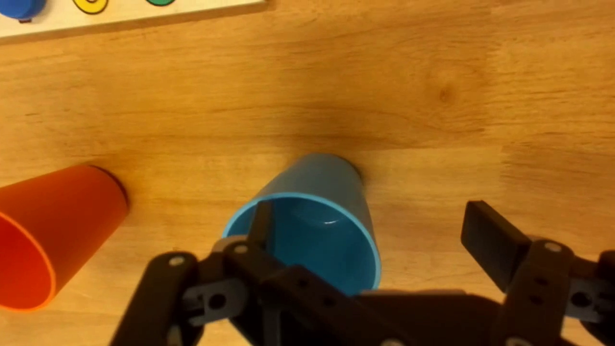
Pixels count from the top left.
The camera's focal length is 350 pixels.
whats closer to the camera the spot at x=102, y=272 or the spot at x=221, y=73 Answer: The spot at x=221, y=73
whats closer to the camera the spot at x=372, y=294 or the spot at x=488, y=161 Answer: The spot at x=372, y=294
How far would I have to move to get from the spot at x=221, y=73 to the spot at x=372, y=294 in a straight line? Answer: 173 millimetres
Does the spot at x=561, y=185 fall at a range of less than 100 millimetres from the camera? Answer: No
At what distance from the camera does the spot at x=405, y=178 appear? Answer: 226 millimetres
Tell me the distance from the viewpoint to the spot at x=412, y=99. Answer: 206 millimetres
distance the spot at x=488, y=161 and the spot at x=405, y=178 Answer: 50 millimetres
